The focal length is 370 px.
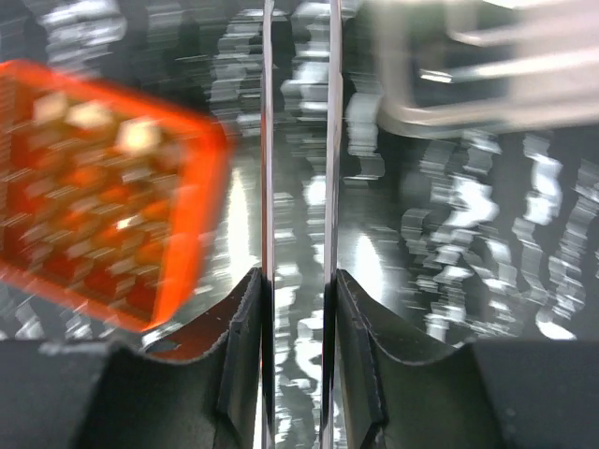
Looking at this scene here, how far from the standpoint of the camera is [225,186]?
12.94 inches

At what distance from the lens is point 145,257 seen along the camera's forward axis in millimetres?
352

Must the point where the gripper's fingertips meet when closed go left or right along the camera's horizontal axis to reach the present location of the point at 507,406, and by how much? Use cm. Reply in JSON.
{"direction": "right", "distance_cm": 1.9}

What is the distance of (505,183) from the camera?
28.7 centimetres

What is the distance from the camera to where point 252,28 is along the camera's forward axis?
287 millimetres

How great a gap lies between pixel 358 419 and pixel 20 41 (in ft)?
1.364

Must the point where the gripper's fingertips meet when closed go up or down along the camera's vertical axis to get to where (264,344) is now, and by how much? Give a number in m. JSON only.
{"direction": "down", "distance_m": 0.020}

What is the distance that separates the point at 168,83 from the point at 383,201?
209 millimetres

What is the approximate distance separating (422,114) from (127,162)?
0.250 metres

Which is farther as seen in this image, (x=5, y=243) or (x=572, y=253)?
(x=5, y=243)

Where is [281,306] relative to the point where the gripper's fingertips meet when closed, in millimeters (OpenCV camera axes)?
(-19, 55, 204)

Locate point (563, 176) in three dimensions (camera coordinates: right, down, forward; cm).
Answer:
(20.0, -4.0, 27.9)

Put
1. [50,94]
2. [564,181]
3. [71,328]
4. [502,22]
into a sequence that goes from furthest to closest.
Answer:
[71,328] → [50,94] → [564,181] → [502,22]

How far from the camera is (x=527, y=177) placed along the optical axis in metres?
0.283

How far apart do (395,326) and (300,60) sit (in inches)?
10.10

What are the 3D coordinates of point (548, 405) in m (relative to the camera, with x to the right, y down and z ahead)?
(0.021, 0.015, 0.030)

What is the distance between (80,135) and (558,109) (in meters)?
0.381

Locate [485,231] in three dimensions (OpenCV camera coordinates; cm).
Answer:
(15.0, 0.2, 30.0)

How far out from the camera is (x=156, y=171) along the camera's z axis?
0.315m

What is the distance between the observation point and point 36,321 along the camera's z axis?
1.355 ft

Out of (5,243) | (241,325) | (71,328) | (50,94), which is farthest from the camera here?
(71,328)

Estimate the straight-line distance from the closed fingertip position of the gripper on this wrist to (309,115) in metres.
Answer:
0.187

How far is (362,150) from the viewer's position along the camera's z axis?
0.982 ft

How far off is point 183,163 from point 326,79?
133mm

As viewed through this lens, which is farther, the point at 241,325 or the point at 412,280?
the point at 412,280

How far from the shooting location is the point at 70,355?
34mm

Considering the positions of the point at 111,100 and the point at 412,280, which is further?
the point at 412,280
